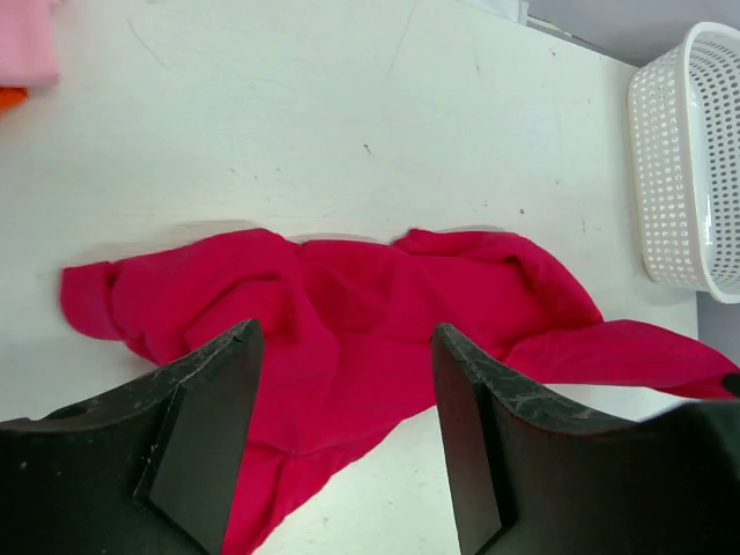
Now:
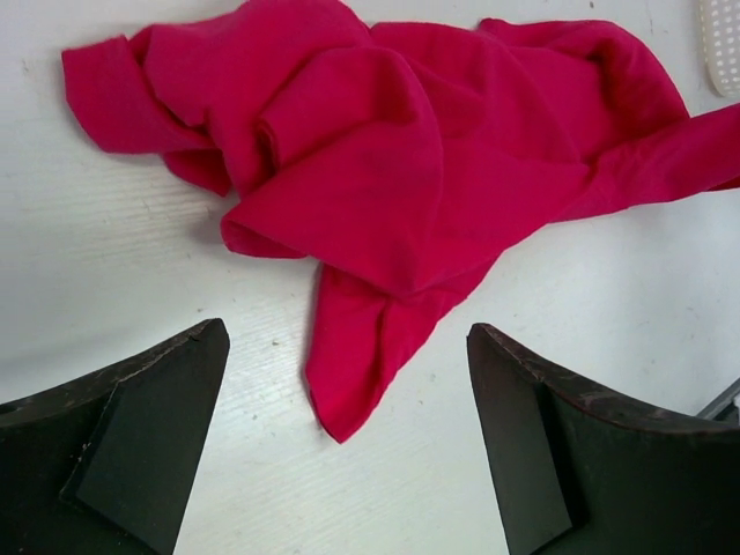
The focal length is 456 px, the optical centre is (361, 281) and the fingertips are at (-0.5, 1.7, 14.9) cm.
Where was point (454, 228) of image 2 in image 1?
[348, 404]
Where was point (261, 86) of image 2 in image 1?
[191, 308]
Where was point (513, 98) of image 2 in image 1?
[421, 300]
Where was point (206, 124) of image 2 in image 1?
[143, 337]
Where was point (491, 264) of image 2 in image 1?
[389, 431]
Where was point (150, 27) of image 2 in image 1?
[124, 260]
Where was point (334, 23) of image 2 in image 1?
[261, 256]
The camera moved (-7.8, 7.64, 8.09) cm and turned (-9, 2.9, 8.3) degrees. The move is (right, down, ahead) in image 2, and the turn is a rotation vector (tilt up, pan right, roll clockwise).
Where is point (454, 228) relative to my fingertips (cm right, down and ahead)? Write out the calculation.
Match in image 1: (348, 404)
Lens distortion: small
With the camera's turn undone = (348, 404) rotated by (9, -2.9, -8.3) degrees = (338, 332)
Disparity in x = 338 - 454 = -116 px
Pixels from centre = 338 - 361 = -23 px
Depth = (focal length * move right - pixels from centre * move ahead) / disparity = (456 * (-7.8) - (-23) * 8.09) / (-116) = (-3556.8 - (-186.07)) / (-116) = -3370.73 / (-116) = 29.1 cm
Right of the camera = (x - centre x) * depth / focal length = (454 - 361) * 29.1 / 456 = 5.9 cm
Down from the camera = (y - centre y) * depth / focal length = (228 - 281) * 29.1 / 456 = -3.4 cm
From the fingertips = (right, down, depth) - fingertips = (5.9, -3.4, 29.1) - (-0.5, 1.7, 14.9) = (6.4, -5.1, 14.2) cm
Would the fingertips close on that exact spot? no
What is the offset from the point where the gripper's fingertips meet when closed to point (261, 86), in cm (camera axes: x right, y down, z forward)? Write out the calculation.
Match in image 1: (191, 308)
Lens distortion: small
With the camera's turn undone = (191, 308) rotated by (9, -2.9, -8.3) degrees = (165, 263)
Disparity in y = 263 - 86 = 177 px
Pixels from centre = 263 - 281 = -18 px
Depth = (focal length * move down - pixels from centre * move ahead) / disparity = (456 * 7.64 - (-18) * 8.09) / 177 = (3483.84 - (-145.62)) / 177 = 3629.46 / 177 = 20.5 cm
Right of the camera = (x - centre x) * depth / focal length = (261 - 361) * 20.5 / 456 = -4.5 cm
Down from the camera = (y - centre y) * depth / focal length = (86 - 281) * 20.5 / 456 = -8.8 cm
From the fingertips = (right, down, depth) - fingertips = (-4.5, -8.8, 20.5) - (-0.5, 1.7, 14.9) = (-4.0, -10.5, 5.6) cm
Would the fingertips close on that exact spot? no
